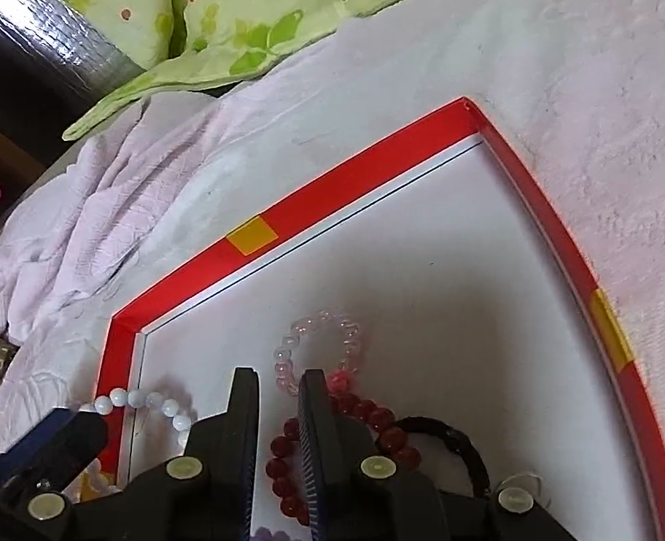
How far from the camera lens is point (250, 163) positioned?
14.18 inches

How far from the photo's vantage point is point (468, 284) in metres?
0.177

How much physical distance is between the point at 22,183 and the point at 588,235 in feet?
2.954

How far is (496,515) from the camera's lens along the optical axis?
6.7 cm

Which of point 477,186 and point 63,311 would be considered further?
point 63,311

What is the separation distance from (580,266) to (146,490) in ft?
0.441

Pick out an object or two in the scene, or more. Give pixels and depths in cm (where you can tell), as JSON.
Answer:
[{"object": "dark red bracelet", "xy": [369, 417]}, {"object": "white bead bracelet", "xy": [146, 403]}, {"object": "pink bead bracelet", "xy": [321, 344]}, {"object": "red-rimmed white tray", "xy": [336, 187], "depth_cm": 22.6}, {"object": "black hair tie", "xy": [456, 445]}]

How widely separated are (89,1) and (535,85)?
0.721 metres

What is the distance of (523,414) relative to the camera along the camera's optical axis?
139 mm

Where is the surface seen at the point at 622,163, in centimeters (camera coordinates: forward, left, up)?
(16.5, -13.1, 4.6)

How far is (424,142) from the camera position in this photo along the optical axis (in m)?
0.208

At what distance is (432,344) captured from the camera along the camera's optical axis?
173 millimetres

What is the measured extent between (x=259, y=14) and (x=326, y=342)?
0.464 m

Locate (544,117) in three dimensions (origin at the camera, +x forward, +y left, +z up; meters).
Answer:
(0.202, -0.111, 0.076)

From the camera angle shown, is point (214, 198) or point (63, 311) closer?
point (214, 198)

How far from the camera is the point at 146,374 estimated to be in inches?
10.63

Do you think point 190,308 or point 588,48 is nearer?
point 588,48

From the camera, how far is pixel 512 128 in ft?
0.691
